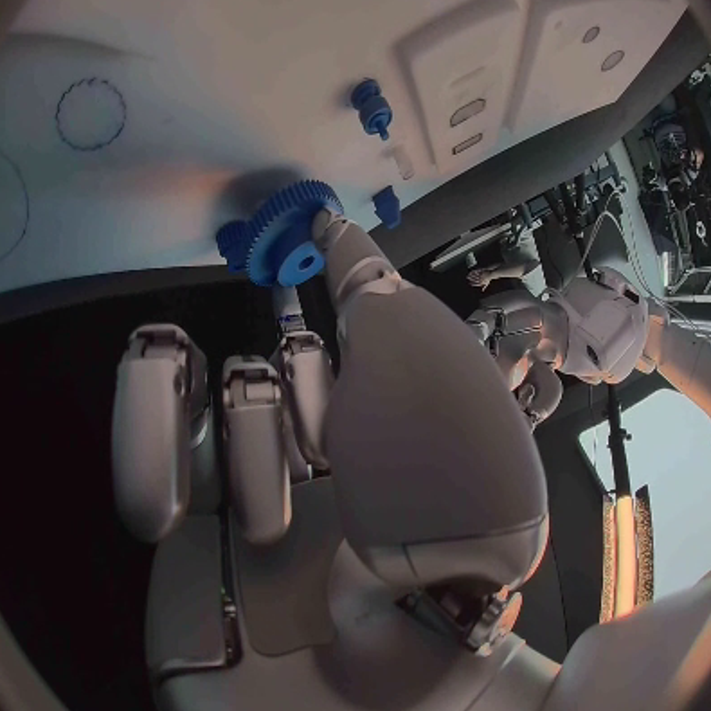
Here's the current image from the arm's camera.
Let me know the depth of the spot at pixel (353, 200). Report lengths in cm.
17.3 centimeters
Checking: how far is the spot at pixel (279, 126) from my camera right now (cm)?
8.0 centimeters
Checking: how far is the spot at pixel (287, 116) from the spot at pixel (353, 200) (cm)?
10.2 centimeters
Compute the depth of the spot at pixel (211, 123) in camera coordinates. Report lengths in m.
0.061 meters
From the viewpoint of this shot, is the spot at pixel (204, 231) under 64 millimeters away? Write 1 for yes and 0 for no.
0
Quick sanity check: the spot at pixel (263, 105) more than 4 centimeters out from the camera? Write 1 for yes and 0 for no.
1
